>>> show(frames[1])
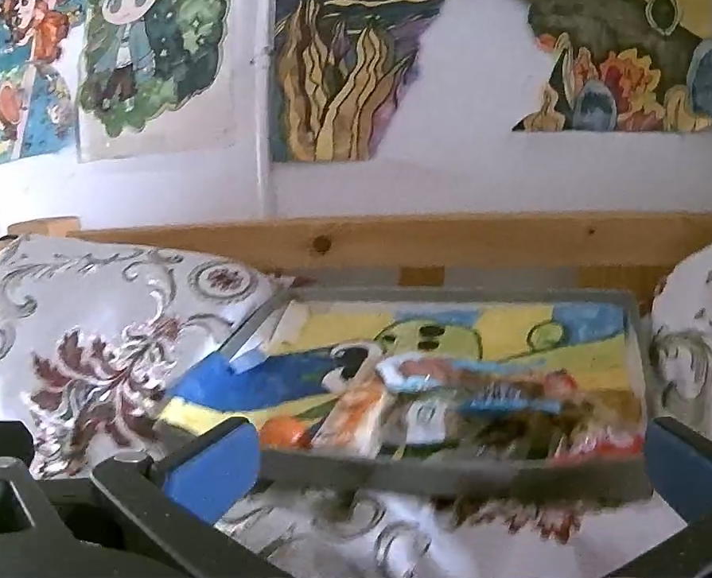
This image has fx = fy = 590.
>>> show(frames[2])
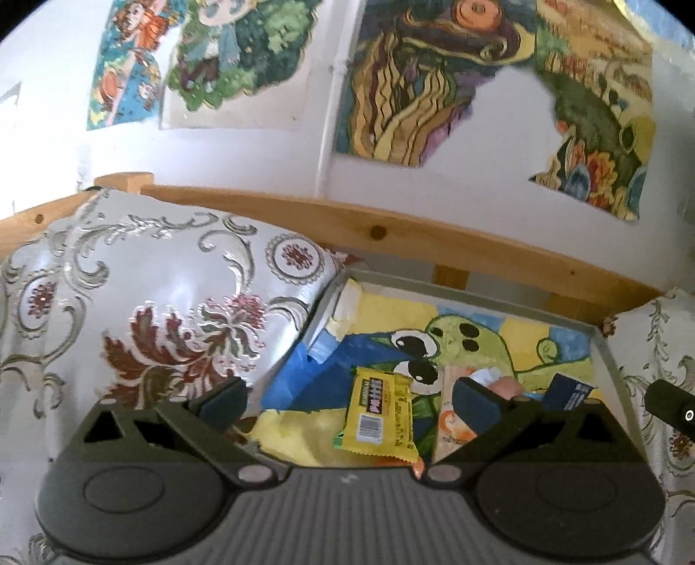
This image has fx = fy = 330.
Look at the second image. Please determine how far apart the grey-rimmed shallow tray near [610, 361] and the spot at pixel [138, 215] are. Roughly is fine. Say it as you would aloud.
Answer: Twenty-two inches
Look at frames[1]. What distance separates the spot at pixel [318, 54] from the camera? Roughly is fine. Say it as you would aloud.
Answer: Twenty-six inches
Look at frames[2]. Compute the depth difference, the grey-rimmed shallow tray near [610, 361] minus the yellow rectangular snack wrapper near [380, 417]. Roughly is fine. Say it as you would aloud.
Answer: Three inches
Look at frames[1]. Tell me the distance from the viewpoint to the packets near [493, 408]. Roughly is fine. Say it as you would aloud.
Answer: Fifteen inches
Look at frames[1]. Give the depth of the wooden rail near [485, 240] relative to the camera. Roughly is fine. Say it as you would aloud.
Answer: Twenty-three inches
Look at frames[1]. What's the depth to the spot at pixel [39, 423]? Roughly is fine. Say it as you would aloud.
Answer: Seventeen inches
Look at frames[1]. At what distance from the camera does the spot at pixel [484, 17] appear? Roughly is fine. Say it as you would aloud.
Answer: Twenty-four inches
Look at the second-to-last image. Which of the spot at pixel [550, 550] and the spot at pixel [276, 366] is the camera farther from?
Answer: The spot at pixel [276, 366]
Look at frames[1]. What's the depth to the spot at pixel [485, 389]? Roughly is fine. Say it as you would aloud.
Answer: Fifteen inches
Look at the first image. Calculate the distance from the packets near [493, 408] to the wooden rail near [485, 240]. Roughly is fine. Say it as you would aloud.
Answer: Ten inches
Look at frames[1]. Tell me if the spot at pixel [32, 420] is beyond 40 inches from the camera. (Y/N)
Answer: N
